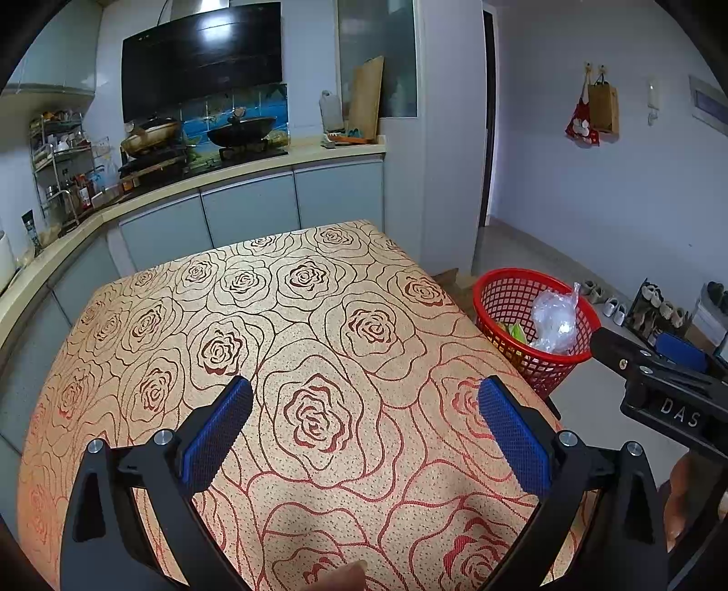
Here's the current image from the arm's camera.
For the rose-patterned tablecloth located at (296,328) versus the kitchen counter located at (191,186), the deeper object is the kitchen counter.
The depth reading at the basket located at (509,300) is 43.4 centimetres.
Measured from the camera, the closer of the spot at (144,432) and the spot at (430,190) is the spot at (144,432).
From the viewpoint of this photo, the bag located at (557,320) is 32.2 centimetres away.
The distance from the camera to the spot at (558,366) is 26.2 centimetres.
